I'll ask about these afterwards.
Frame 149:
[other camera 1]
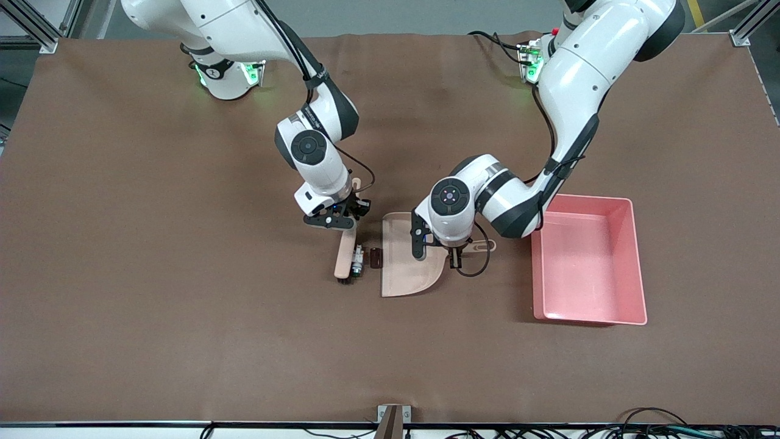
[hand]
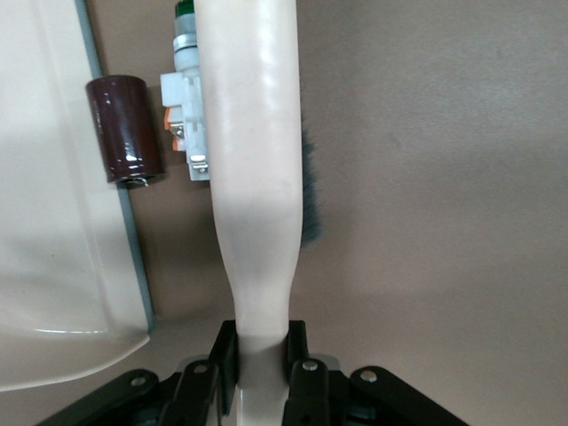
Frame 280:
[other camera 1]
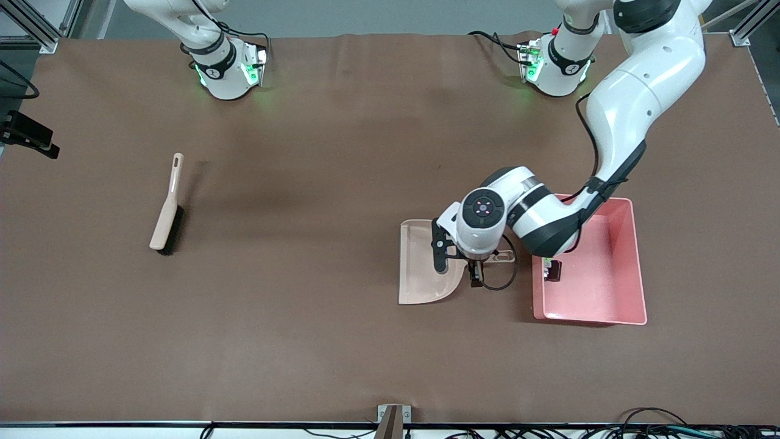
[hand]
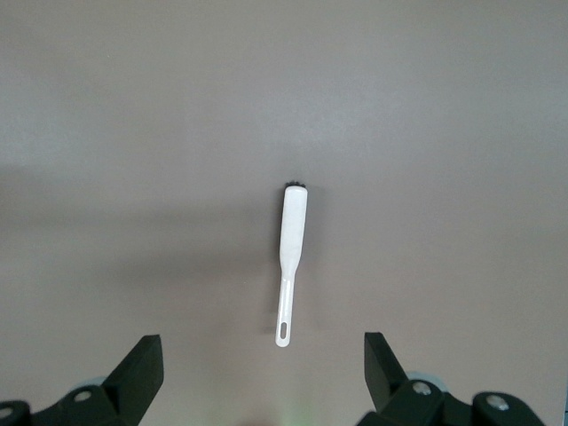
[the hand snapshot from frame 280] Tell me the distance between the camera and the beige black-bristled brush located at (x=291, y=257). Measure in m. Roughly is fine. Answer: 0.60 metres.
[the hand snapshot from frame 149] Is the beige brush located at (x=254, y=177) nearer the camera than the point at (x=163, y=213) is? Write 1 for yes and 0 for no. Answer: 1
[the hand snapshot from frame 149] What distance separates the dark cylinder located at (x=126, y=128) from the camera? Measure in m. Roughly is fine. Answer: 0.17 metres.
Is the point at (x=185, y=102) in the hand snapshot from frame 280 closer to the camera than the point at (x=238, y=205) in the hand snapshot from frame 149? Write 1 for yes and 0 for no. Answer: 0
